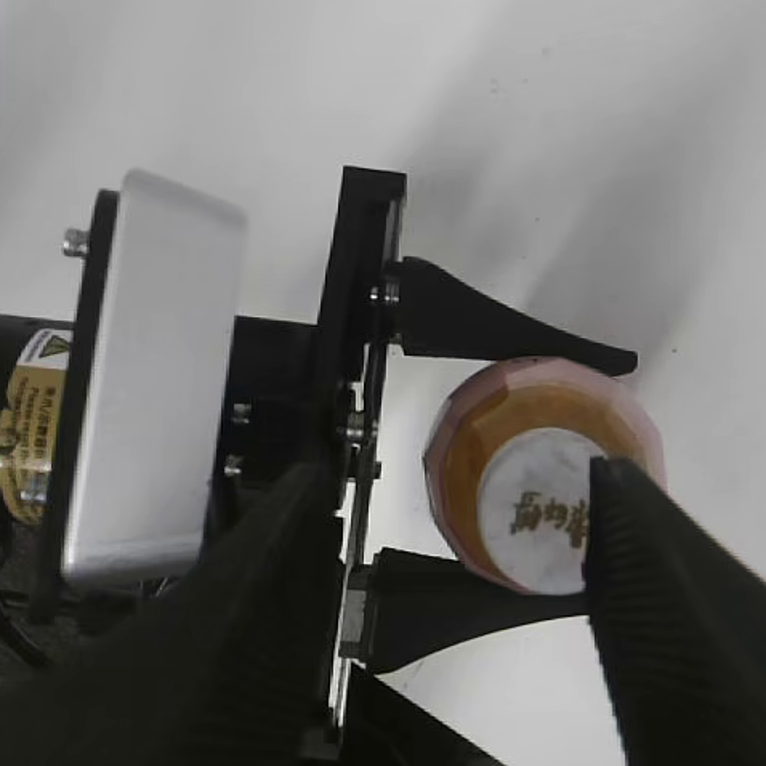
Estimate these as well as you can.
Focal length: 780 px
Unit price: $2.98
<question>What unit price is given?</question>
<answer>The unit price given is $2.98.</answer>
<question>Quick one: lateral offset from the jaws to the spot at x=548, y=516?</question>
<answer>Just about 1.6 cm to the right.</answer>
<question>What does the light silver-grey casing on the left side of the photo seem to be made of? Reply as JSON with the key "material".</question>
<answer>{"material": "metal"}</answer>
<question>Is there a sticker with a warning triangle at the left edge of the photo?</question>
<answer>Yes, there is.</answer>
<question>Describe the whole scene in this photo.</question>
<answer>A black robotic gripper with a silver-grey housing reaches in from the left, and its two fingers sit on either side of a round, faceted pinkish object with an amber ring and a pale centre bearing gold markings. More dark gripper parts show in the foreground along the bottom. The background is a plain whitish surface with soft shadows.</answer>
